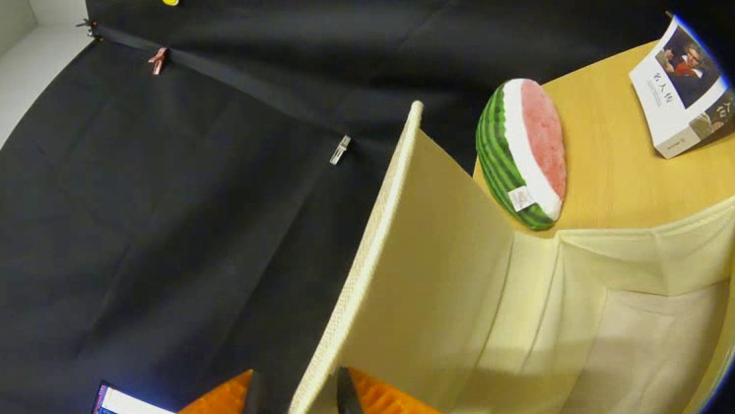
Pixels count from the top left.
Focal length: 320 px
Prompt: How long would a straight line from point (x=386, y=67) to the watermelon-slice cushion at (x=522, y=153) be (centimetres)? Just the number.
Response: 48.4

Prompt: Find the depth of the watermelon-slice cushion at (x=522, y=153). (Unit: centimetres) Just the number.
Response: 42.4

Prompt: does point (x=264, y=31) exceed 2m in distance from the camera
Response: no

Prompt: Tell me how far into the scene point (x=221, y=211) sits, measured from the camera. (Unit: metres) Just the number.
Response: 0.862

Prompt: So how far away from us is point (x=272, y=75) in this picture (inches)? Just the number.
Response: 35.3

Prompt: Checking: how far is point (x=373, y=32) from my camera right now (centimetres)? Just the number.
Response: 66.3

